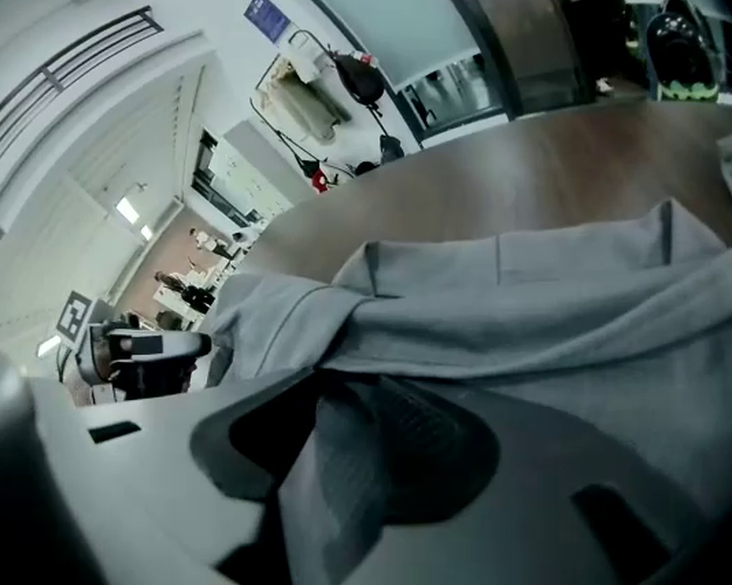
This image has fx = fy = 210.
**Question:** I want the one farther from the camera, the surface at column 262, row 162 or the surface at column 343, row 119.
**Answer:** the surface at column 262, row 162

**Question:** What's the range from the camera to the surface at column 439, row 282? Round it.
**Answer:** 12 centimeters

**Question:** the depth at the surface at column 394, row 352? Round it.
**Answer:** 11 centimeters

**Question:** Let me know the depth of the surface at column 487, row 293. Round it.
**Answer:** 10 centimeters

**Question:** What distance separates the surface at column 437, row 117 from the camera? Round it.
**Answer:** 160 centimeters

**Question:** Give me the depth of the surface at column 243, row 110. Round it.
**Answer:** 164 centimeters

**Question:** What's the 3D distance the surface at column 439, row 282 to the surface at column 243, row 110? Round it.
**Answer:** 301 centimeters

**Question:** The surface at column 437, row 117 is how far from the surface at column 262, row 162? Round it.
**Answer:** 206 centimeters

